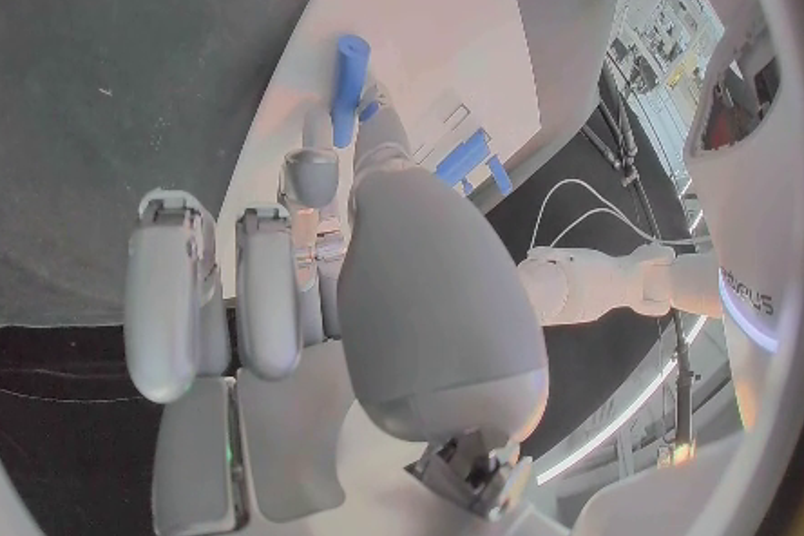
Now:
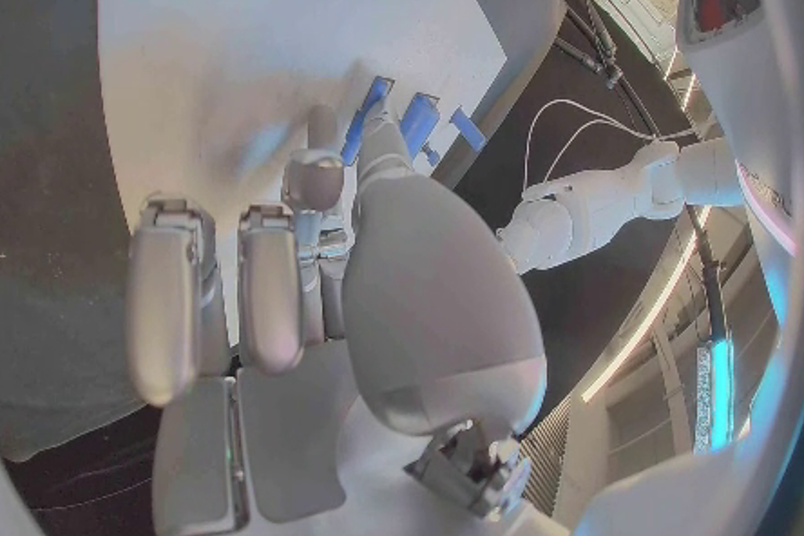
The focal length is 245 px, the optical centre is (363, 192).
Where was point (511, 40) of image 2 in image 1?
[549, 111]
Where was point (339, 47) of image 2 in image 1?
[445, 72]
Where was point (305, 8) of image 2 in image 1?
[439, 36]
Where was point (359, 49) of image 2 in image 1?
[454, 78]
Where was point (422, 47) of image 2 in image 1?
[489, 94]
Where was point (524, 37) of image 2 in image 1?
[559, 112]
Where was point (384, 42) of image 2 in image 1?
[469, 80]
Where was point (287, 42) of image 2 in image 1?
[421, 53]
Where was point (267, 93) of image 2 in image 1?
[394, 81]
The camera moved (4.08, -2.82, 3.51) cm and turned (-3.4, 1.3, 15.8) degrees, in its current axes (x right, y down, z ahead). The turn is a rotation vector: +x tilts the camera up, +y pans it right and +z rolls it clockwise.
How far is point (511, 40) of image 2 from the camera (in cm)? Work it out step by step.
In image 1: (549, 111)
Lens distortion: too large to triangulate
Estimated depth ≈ 26.7 cm
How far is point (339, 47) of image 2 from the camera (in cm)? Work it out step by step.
In image 1: (445, 72)
Lens distortion: too large to triangulate
Estimated depth ≈ 10.8 cm
